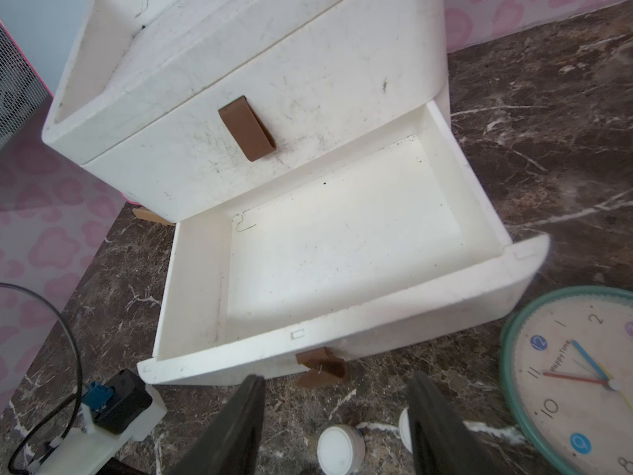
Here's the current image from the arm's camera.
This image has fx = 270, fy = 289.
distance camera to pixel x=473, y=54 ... 15.5 inches
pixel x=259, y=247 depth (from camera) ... 11.4 inches
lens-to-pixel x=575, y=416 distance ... 6.5 inches
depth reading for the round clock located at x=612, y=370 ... 6.6 inches
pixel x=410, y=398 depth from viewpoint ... 3.6 inches
